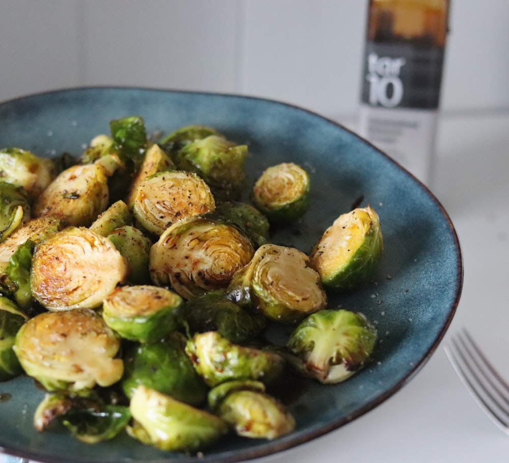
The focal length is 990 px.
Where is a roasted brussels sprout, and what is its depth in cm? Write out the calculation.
Position in the image: (69, 350)
Endpoints: (16, 340), (122, 362)
Apparent size = √((122 − 16)² + (362 − 340)²) = 108 px
Actual size ≈ 3.7 cm
Distance from the camera = focal length × actual size / apparent size = 990 × 3.7 / 108 = 33.9 cm
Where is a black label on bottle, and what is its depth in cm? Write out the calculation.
Position in the image: (402, 75)
Endpoints: (363, 74), (441, 77)
Apparent size = √((441 − 363)² + (77 − 74)²) = 78 px
Actual size ≈ 4.3 cm
Distance from the camera = focal length × actual size / apparent size = 990 × 4.3 / 78 = 54.6 cm
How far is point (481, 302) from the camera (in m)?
0.501
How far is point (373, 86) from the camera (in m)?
0.563
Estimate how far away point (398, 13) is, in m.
0.538
